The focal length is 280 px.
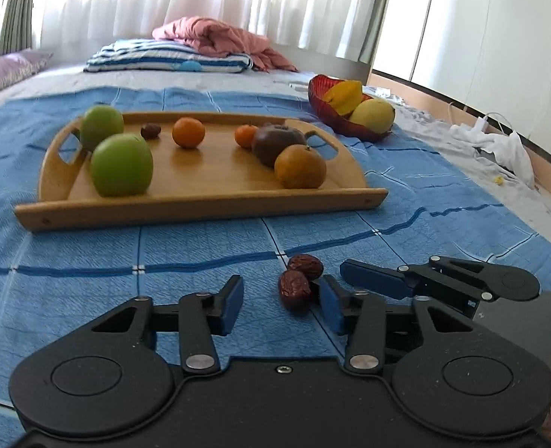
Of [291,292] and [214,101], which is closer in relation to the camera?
[291,292]

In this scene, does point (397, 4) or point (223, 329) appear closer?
point (223, 329)

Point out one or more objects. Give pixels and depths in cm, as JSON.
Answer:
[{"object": "blanket", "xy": [195, 247], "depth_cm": 20.8}]

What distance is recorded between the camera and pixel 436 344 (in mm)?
61

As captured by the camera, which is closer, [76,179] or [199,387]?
[199,387]

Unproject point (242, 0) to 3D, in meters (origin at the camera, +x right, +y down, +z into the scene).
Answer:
(-0.205, -1.299, 1.243)

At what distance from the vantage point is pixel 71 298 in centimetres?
14.0

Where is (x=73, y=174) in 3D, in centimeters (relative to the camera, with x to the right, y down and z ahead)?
(-21.1, -4.9, 23.4)

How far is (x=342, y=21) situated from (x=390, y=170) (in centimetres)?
166.6

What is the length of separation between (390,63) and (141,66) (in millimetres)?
1379

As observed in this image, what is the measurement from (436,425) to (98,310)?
0.574ft

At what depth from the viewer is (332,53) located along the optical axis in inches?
62.73

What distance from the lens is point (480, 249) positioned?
0.869 ft

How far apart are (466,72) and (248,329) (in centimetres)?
142.7

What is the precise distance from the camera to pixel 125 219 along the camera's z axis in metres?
0.204

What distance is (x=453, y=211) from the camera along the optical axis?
0.350 metres

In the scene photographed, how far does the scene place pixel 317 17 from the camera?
140.9 centimetres

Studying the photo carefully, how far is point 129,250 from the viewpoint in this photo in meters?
0.188
